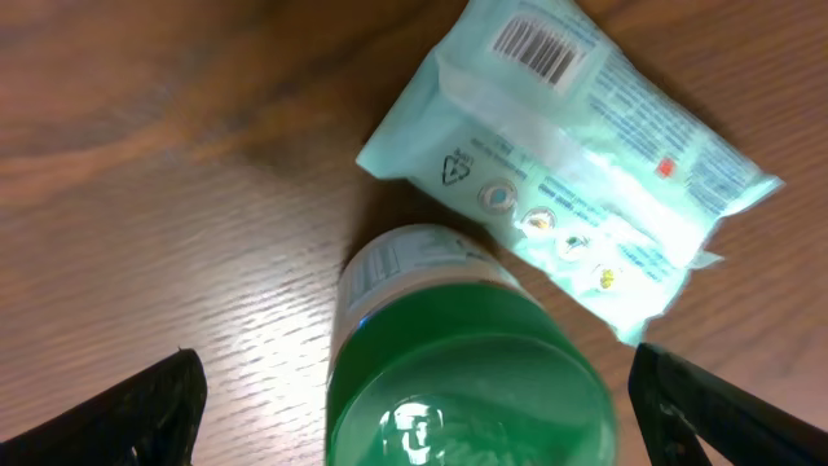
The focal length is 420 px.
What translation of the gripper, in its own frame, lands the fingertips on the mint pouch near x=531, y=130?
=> Right 1.5 in, then up 1.8 in, then forward 2.5 in
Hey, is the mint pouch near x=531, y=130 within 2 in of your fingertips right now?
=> No
